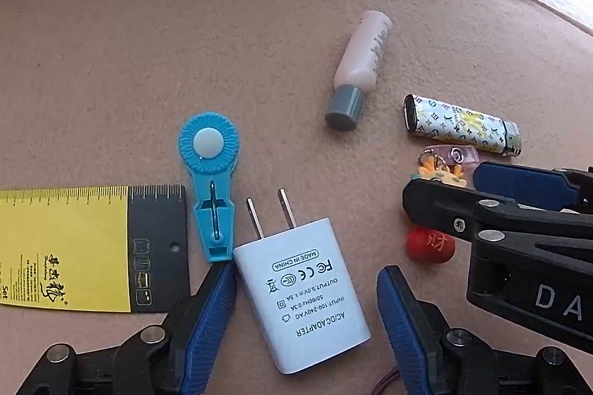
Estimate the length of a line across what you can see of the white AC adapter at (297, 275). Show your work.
Actual size ≈ 3.4 cm
Opposite edges: (248, 294), (342, 258)
Size in pixels = √((342 − 248)² + (294 − 258)²) = 101 px
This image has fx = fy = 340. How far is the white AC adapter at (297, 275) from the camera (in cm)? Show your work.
Depth = focal length × actual size / size in pixels = 340 × 3.4 / 101 = 11.4 cm
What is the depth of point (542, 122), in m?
0.20
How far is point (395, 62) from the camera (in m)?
0.18
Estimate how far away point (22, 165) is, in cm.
11.3
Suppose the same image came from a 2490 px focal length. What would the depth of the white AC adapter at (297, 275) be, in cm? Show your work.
Depth = focal length × actual size / size in pixels = 2490 × 3.4 / 101 = 83.8 cm
